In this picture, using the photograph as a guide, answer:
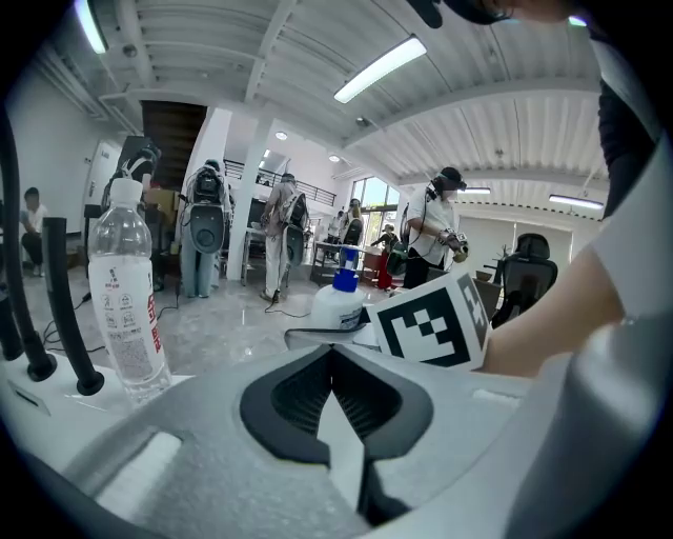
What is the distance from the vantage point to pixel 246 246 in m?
2.004

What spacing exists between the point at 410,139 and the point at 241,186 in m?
2.836

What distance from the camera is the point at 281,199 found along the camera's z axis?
1630 millimetres

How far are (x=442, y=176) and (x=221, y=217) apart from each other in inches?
74.54

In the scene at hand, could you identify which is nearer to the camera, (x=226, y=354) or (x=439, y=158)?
(x=226, y=354)

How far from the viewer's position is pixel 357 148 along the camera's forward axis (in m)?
2.749

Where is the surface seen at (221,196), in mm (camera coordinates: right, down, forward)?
(-1058, -667, 1227)

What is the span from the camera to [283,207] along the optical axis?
1.606 metres

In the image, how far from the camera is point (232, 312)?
4.338 ft

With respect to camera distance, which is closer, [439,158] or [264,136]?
[264,136]

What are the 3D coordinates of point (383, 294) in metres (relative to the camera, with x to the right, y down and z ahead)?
(0.989, 0.542, 3.120)

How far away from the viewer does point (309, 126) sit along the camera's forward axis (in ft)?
7.207

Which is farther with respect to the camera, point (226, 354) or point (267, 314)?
point (267, 314)

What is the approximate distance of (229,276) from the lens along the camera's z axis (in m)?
2.038

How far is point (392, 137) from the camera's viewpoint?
2220 millimetres

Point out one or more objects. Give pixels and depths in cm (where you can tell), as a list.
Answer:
- clear water bottle [126, 295]
- pump bottle [340, 306]: 17.5 cm

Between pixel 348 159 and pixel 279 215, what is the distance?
7.602 feet

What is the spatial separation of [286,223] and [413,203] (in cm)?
124.0
